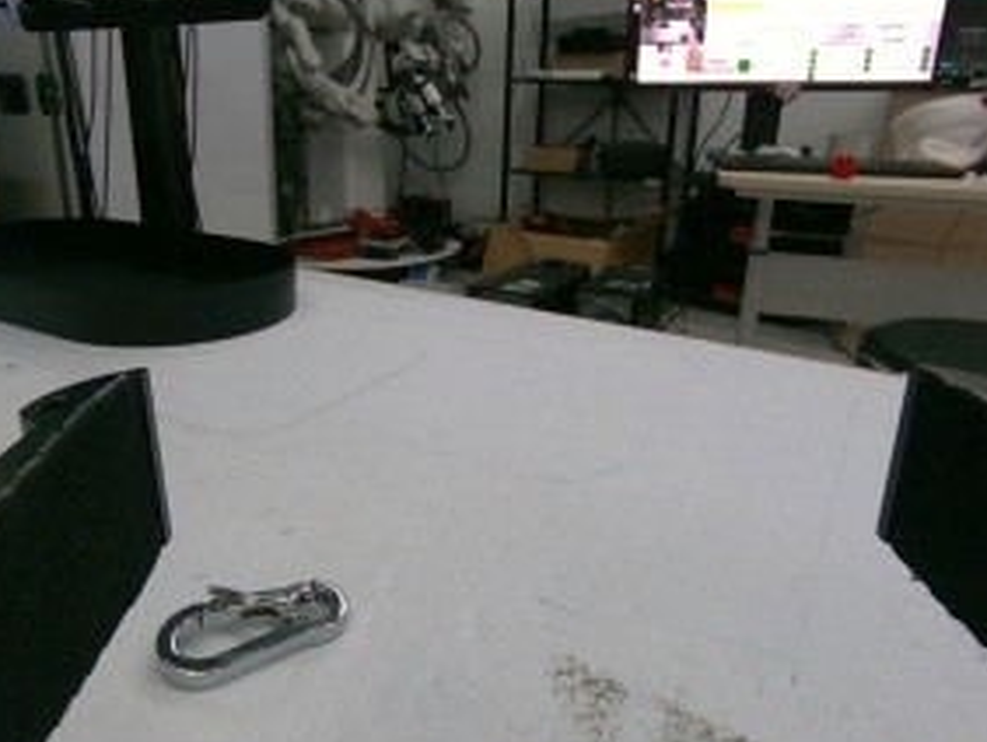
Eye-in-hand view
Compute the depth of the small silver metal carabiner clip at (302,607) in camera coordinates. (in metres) Roughly 0.201 metres
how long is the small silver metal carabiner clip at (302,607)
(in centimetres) Roughly 4.6 centimetres
